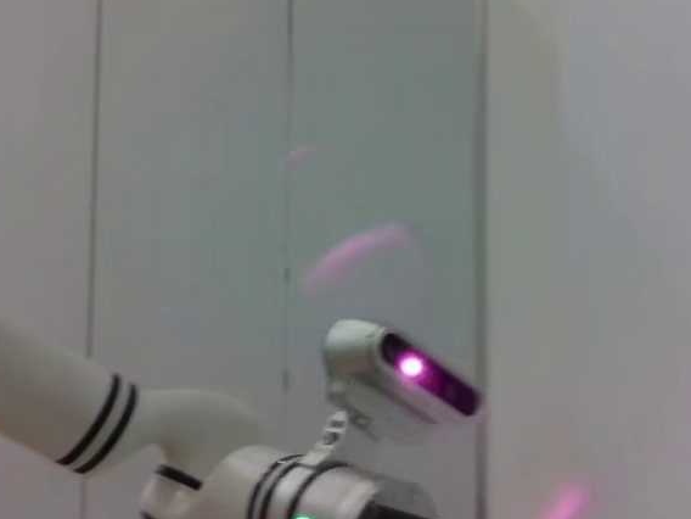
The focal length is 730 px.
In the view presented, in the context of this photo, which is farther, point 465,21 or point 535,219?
point 465,21

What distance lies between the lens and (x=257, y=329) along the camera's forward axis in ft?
4.452

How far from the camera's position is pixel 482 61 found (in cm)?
138.7

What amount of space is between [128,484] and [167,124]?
2.151ft

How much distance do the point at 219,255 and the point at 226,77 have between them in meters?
0.334

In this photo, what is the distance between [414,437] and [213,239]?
3.342 ft

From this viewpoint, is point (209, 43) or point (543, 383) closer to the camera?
point (543, 383)

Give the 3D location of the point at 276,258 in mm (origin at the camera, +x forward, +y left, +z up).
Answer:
(1366, 127, 1)

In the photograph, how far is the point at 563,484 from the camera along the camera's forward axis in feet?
3.354

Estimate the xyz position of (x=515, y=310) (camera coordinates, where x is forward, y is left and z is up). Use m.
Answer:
(1.211, -0.280, -0.083)

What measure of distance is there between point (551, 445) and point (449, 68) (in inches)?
28.16

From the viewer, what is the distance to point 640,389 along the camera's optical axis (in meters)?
0.809

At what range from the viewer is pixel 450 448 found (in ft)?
4.427

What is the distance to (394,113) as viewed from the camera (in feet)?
4.544

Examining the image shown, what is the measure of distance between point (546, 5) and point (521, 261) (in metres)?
0.395

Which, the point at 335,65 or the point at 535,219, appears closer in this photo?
the point at 535,219

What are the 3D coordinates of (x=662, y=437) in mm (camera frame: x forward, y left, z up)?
(768, -330, -186)

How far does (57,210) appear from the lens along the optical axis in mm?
1362

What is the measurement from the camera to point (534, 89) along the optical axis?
3.765 feet

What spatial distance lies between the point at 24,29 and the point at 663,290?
1199 millimetres

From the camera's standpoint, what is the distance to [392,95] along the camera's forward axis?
4.550ft
